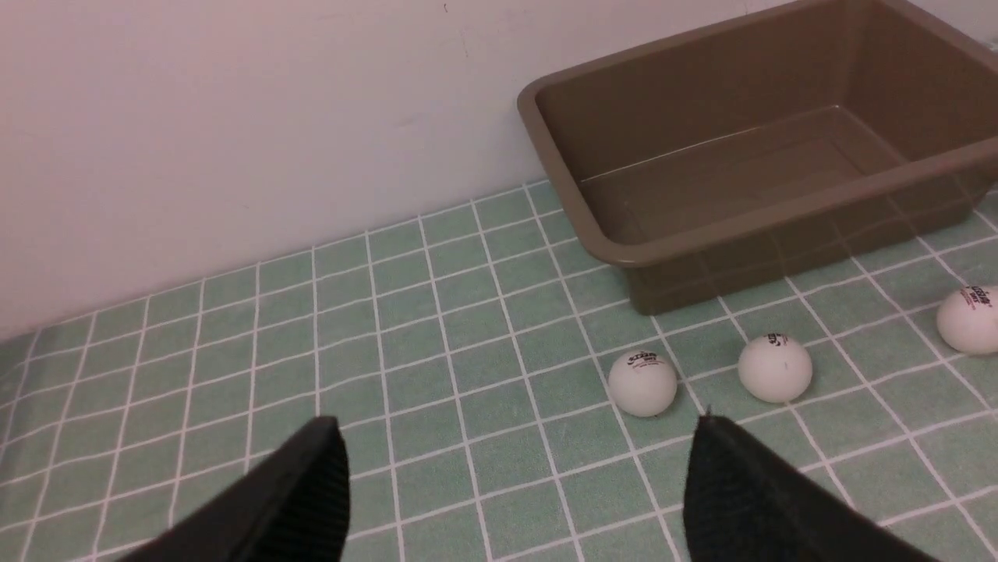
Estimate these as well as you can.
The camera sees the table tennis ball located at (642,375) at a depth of forty-one centimetres.
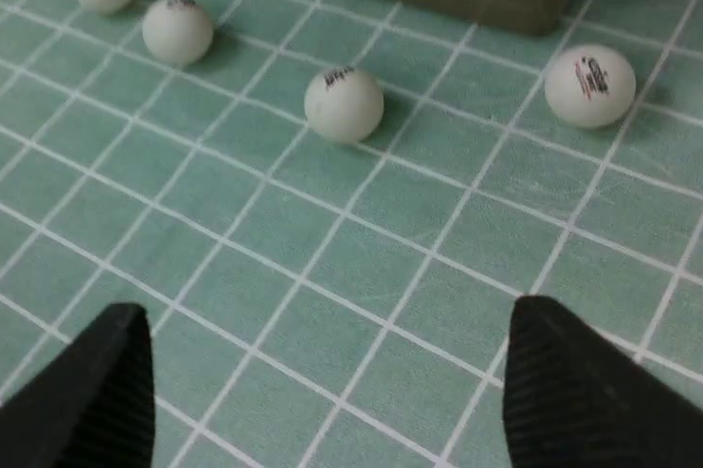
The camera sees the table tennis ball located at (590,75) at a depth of thirty-nine centimetres.
